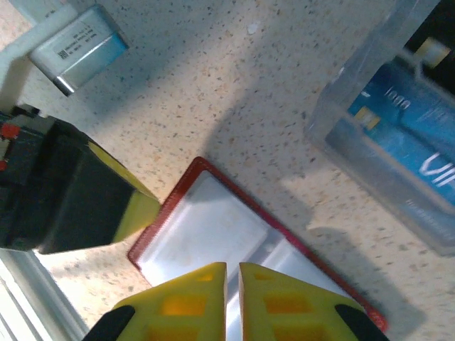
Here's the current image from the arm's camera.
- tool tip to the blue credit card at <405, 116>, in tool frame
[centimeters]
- Right: 8.0 centimetres, up: 3.9 centimetres, forward: 5.8 centimetres
